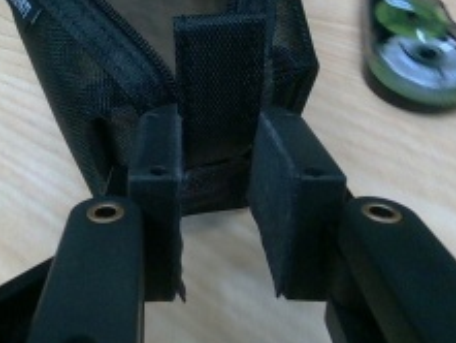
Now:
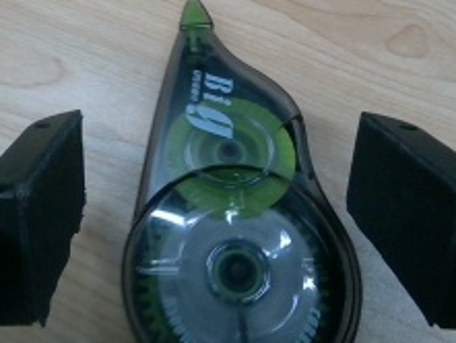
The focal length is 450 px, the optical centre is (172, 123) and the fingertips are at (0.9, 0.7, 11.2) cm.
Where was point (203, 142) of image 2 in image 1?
[397, 12]
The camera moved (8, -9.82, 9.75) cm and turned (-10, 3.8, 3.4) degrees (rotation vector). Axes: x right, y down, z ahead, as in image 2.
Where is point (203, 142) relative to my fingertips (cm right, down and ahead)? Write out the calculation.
Match in image 1: (397, 12)
Lens distortion: small
Corrected for the turn = (397, 12) rotated by (10, -3.8, -3.4) degrees = (364, -84)
Parallax in y = -84 - 142 = -226 px
Pixels from centre = -84 - 123 = -207 px
Depth = (focal length × move down - pixels from centre × move ahead) / parallax = (450 × (-9.82) - (-207) × 9.75) / (-226) = (-4419 - (-2018.25)) / (-226) = -2400.75 / (-226) = 10.6 cm
Right of the camera = (x - centre x) × depth / focal length = (203 - 172) × 10.6 / 450 = 0.7 cm
Down from the camera = (y - centre y) × depth / focal length = (142 - 123) × 10.6 / 450 = 0.4 cm
From the fingertips = (right, down, depth) - fingertips = (0.7, 0.4, 10.6) - (0.9, 0.7, 11.2) = (-0.2, -0.3, -0.6) cm
If I closed now, would that point be between the fingertips? yes
